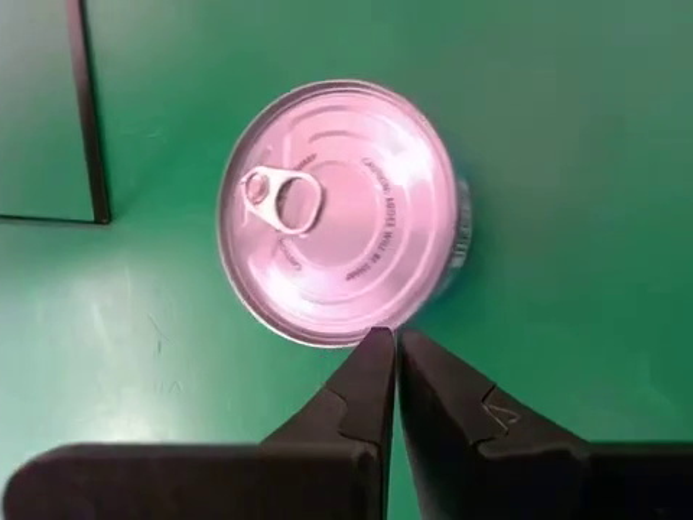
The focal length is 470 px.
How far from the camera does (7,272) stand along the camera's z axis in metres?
0.276

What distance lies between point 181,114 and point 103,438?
0.169 metres

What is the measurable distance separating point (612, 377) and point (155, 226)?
201 millimetres

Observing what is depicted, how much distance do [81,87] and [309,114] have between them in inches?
6.51

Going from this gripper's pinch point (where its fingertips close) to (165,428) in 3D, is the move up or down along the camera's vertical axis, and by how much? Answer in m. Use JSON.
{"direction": "down", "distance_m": 0.060}

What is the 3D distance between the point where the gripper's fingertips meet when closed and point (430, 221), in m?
0.043

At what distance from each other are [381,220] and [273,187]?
39 mm

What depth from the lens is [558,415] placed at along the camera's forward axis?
0.151 metres

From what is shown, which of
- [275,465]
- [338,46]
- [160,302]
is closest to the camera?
[275,465]

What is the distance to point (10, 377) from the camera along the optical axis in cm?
27.5

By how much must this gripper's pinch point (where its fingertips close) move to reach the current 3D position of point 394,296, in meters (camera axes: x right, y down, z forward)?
(0.003, -0.009, 0.030)

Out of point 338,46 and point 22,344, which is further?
point 22,344

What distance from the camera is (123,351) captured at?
235 mm

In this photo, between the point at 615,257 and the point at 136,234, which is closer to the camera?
the point at 615,257

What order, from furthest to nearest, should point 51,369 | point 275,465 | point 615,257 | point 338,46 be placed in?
point 51,369 → point 338,46 → point 615,257 → point 275,465

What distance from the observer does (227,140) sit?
0.208m

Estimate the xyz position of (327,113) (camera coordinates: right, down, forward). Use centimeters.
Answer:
(-0.6, -4.7, 15.0)

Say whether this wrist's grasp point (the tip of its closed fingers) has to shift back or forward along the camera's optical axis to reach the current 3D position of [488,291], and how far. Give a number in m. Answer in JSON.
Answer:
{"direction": "forward", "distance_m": 0.051}

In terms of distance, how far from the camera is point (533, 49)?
0.155m

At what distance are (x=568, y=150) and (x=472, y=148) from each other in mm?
31

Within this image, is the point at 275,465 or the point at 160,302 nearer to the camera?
the point at 275,465

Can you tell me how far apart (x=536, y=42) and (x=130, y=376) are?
229 millimetres

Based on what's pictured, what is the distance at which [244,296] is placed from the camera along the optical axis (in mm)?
160

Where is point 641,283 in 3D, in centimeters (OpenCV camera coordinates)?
(9.0, 0.7, 14.1)

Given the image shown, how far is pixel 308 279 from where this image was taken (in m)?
0.152

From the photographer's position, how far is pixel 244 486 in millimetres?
35

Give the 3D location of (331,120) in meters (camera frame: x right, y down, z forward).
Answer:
(-0.005, -0.044, 0.149)
